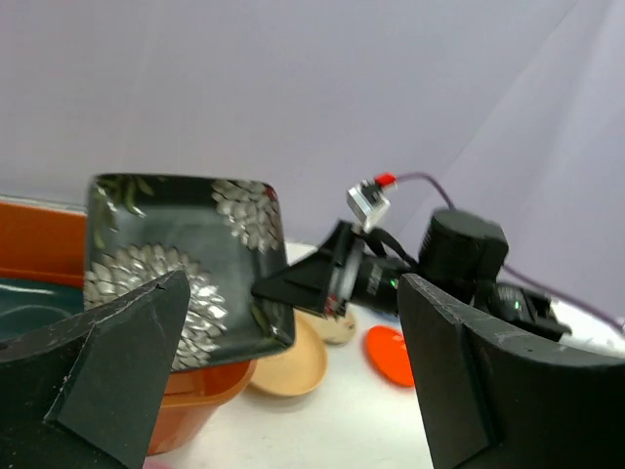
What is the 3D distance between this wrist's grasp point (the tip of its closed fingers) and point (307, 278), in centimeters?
24.2

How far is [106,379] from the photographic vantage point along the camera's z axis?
0.092 meters

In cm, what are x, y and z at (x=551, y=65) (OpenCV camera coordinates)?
(56.5, -39.5, 86.9)

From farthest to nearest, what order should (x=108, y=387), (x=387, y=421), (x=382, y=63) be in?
1. (x=382, y=63)
2. (x=387, y=421)
3. (x=108, y=387)

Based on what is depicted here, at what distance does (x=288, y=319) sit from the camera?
1.320 ft

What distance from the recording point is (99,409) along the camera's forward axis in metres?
0.089

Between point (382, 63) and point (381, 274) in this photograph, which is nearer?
point (381, 274)

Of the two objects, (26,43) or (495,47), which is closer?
(26,43)

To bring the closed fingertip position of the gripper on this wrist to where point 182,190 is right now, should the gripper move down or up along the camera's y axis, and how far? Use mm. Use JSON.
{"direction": "up", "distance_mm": 67}

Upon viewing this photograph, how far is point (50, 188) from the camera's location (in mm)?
738

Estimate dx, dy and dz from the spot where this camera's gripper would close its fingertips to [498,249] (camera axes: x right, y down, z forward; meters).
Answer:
(0.173, -0.007, 0.181)

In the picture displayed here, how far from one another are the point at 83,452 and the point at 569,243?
937mm

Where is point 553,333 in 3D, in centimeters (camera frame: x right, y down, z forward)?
(21.7, 8.4, 33.2)

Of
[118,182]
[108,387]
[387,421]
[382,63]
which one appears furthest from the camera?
[382,63]

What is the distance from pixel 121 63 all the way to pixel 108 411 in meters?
0.688

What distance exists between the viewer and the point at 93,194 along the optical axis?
36.4 centimetres

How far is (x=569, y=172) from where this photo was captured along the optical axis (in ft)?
2.670

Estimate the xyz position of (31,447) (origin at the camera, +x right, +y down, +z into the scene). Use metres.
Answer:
(-0.051, 0.039, 0.071)

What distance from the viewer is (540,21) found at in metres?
0.840

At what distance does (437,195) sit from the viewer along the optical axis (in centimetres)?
109.8

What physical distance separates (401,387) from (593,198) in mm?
546

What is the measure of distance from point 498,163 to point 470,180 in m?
0.083

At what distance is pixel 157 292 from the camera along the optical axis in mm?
122

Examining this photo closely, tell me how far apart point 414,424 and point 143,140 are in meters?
0.747

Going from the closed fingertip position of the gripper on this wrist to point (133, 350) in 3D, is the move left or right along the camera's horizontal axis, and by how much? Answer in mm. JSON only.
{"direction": "left", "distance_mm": 42}

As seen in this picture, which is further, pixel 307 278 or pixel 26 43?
pixel 26 43

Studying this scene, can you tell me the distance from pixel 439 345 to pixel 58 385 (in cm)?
8.9
